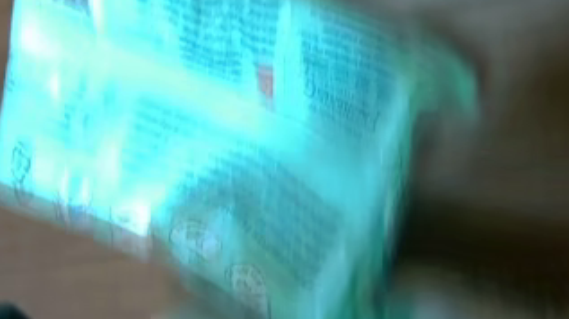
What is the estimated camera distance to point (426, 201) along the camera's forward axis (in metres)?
0.141

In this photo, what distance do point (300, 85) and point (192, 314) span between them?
3.15 inches

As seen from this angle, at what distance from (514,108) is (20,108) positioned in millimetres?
121

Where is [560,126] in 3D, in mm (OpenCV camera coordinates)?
(62, -7, 127)

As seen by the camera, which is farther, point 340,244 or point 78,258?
point 78,258

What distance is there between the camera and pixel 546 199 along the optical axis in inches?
5.19

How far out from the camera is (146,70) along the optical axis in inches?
5.17

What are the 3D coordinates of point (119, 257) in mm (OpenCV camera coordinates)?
(-48, 29, 177)

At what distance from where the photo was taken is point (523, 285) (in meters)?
0.138

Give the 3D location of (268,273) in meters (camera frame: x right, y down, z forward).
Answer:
(-0.003, 0.026, 0.134)

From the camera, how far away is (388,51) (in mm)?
131

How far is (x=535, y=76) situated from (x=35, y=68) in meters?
0.120

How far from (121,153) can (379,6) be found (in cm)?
6.9

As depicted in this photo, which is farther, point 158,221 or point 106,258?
point 106,258

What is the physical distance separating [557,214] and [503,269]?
0.73 inches

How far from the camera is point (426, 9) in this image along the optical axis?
0.431 ft

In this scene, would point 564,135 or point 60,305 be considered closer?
point 564,135

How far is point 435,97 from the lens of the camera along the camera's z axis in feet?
0.437

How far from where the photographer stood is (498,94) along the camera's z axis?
130 millimetres

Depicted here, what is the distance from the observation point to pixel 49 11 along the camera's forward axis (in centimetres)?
14.0

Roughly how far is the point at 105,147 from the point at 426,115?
0.250 ft
